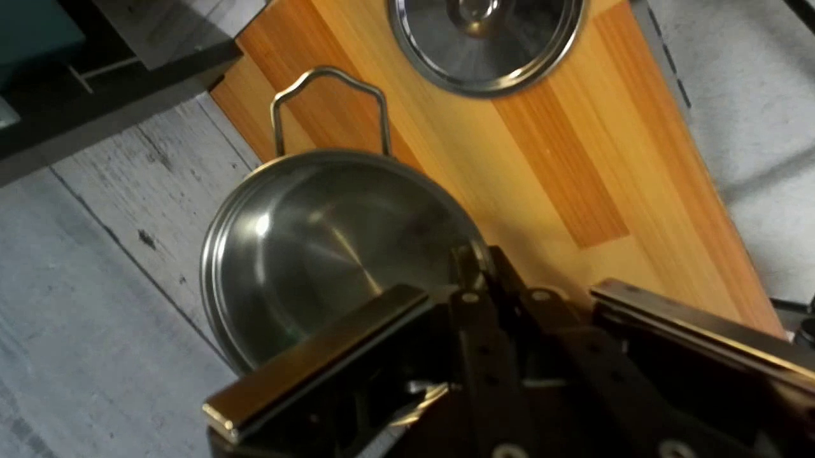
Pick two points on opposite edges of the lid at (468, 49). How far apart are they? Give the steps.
Actual span ≈ 8.7 cm
Edge pixels: (401, 49), (568, 49)
Span in the image = 568 - 401 = 167 px
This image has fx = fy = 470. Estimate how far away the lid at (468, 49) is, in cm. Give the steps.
Distance = focal length · actual span / span in the image = 470 · 8.7 / 167 = 24.5 cm
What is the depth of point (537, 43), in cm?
23.2
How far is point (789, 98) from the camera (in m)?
0.667
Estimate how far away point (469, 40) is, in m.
0.242
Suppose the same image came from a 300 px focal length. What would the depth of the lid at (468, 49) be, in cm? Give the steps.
Distance = focal length · actual span / span in the image = 300 · 8.7 / 167 = 15.6 cm
